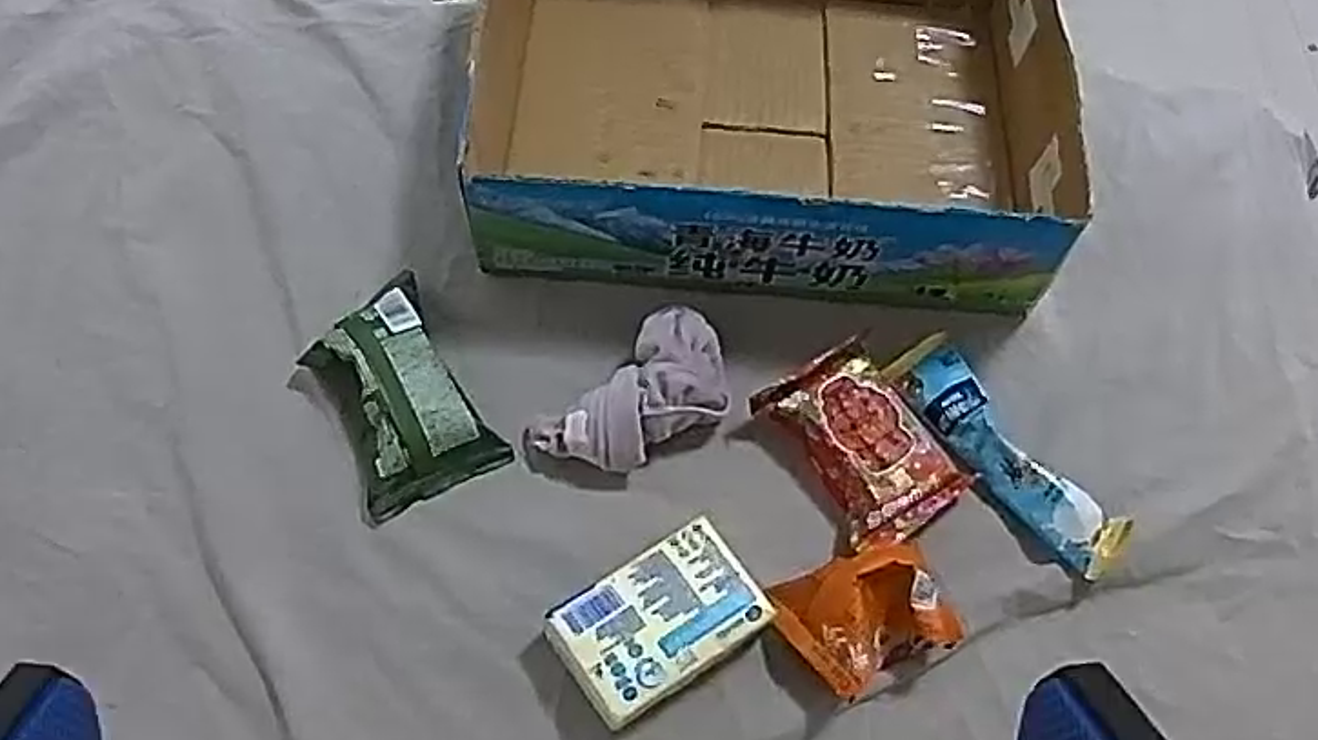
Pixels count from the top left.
the orange snack bag @ column 877, row 604 distance from lens:
49 centimetres
the orange snack bag @ column 877, row 604 real width:
7 centimetres
the lilac towel depth (from camera):
54 centimetres
